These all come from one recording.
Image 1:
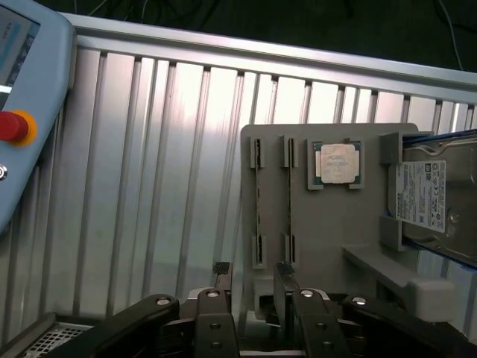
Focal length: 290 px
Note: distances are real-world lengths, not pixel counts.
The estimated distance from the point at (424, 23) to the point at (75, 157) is 143 cm.
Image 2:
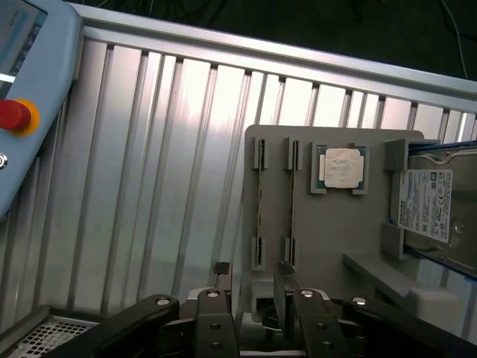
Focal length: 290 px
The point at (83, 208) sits 33 cm from the camera.
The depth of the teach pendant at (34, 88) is 29 cm.
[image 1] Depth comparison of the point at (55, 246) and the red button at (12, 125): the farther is the point at (55, 246).
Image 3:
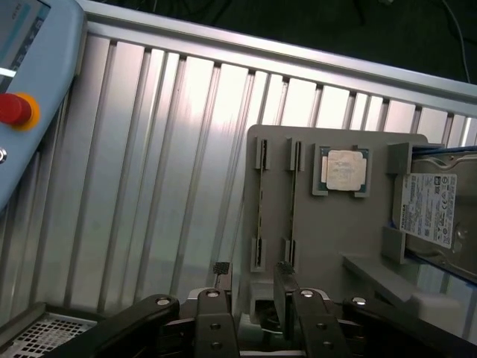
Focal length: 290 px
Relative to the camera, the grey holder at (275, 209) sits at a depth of 33 cm.
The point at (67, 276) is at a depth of 33 cm.
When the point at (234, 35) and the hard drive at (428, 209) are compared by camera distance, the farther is the point at (234, 35).
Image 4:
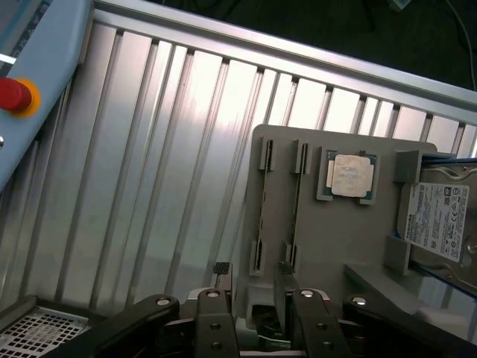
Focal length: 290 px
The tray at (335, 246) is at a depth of 33 cm.
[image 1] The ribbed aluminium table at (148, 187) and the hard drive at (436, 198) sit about 29 cm from each other.
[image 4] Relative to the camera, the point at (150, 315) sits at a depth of 9 cm.
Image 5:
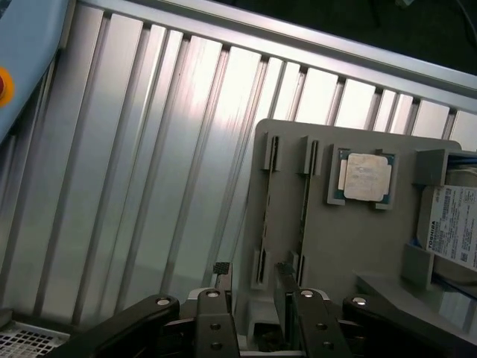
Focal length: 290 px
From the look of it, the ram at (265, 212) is 28 cm from the camera.
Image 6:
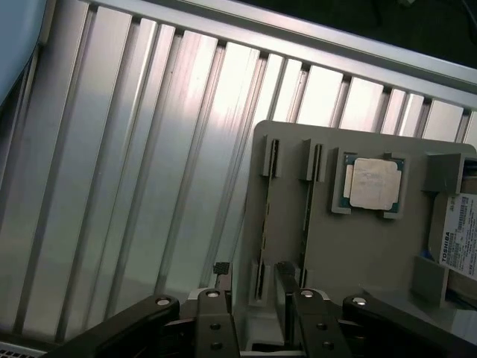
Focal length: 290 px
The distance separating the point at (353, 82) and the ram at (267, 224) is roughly 15 cm.
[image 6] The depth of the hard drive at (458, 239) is 23 cm.
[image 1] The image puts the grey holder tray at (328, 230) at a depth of 34 cm.
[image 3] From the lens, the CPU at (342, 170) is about 32 cm away.
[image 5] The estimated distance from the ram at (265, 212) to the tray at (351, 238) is 9 cm.
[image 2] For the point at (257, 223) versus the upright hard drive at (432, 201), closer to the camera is the upright hard drive at (432, 201).
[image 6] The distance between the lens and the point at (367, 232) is 27 cm.
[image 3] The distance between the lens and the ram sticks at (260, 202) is 33 cm.
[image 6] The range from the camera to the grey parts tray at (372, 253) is 27 cm.
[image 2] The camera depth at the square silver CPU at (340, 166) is 32 cm.
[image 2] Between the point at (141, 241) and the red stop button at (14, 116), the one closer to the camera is the red stop button at (14, 116).
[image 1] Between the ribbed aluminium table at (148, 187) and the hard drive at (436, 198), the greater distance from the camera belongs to the ribbed aluminium table.
